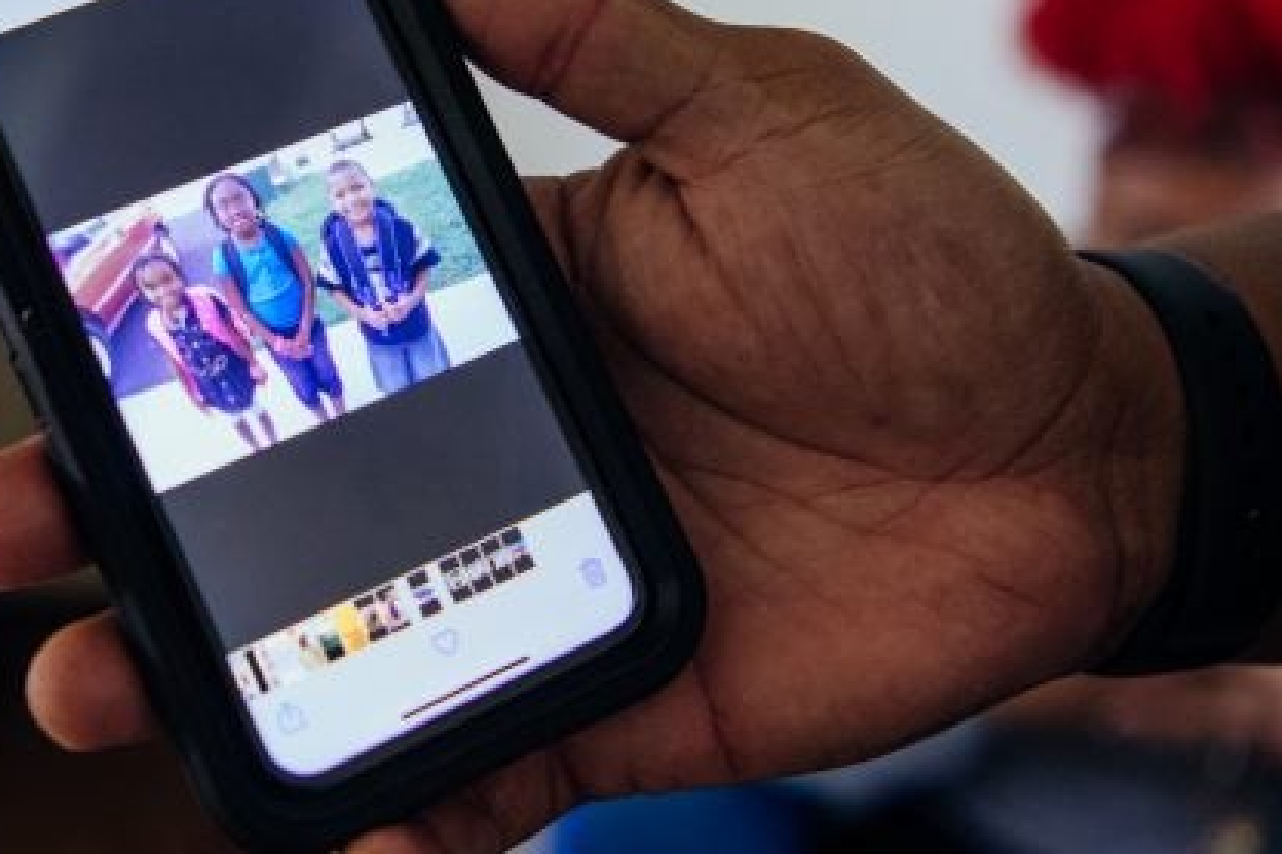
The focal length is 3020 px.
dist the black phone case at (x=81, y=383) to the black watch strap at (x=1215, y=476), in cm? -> 17.8 cm
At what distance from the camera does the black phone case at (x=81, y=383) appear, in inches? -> 17.6 in
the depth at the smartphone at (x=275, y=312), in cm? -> 46.2 cm
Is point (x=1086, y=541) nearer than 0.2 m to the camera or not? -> No
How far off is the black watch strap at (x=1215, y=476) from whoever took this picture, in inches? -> 18.8 in
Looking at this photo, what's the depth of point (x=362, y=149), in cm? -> 46.8 cm
